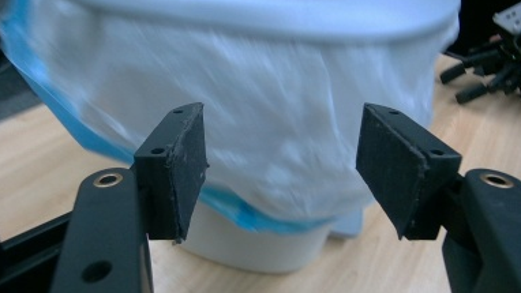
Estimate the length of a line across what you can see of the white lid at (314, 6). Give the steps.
True size ~ 15.4 cm
Endpoints: (89, 6), (458, 6)
Size in the image = 458 - 89 = 369 px
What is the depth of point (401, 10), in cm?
11.2
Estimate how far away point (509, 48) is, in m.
0.445
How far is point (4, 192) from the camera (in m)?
0.328
